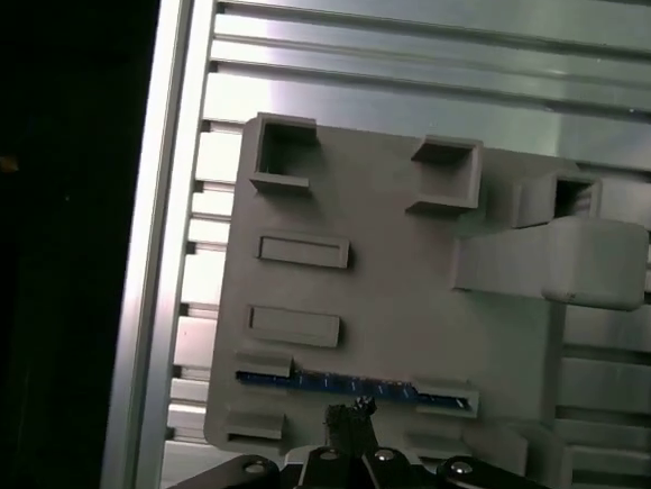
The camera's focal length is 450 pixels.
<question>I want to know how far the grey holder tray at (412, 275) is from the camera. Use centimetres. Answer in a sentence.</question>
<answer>The z-distance from the camera to the grey holder tray at (412, 275) is 27.9 cm.</answer>
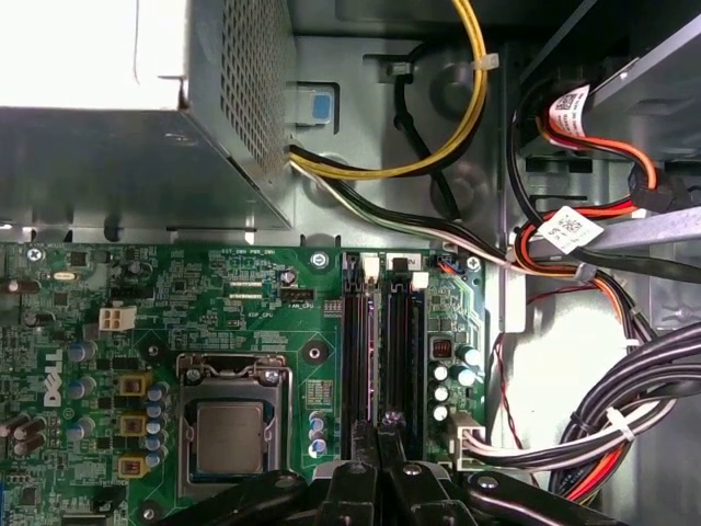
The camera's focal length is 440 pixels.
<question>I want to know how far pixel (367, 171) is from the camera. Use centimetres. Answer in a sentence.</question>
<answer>The z-distance from the camera to pixel (367, 171) is 17.7 cm.</answer>
